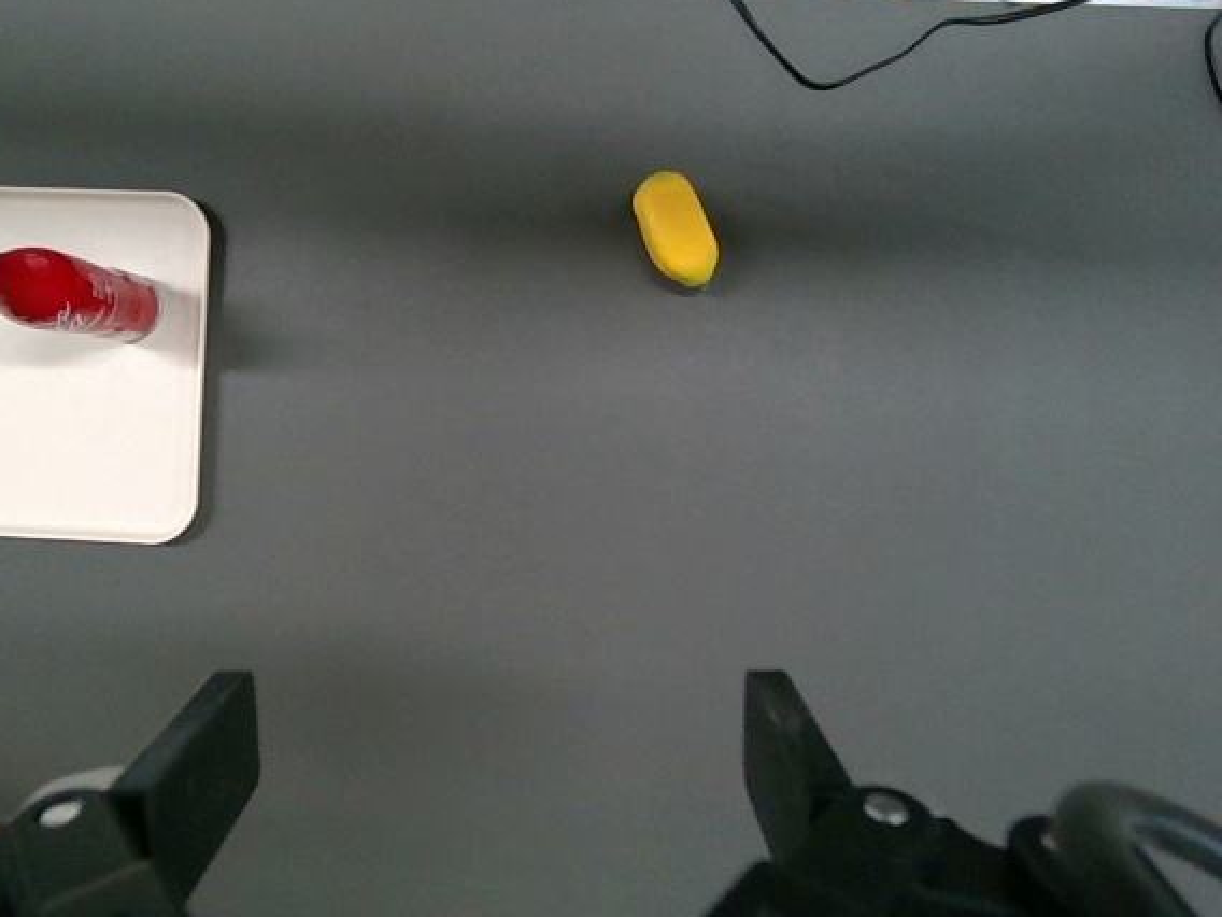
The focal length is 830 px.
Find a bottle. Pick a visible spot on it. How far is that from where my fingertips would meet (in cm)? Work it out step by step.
Where the fingertips would meet: pixel (492, 686), depth ≈ 15.5 cm
Bottle: pixel (39, 287), depth ≈ 50.3 cm
Forward = object depth − fingertip depth = 50.3 − 15.5 = 34.8 cm
Right of the fingertips ≈ -29.9 cm
Down from the fingertips ≈ -12.3 cm
Distance = √(forward² + right² + down²) = √(34.8² + (-29.9)² + (-12.3)²) = 47.5 cm
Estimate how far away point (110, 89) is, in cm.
63.7
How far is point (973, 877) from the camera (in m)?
0.090
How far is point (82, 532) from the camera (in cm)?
63.0
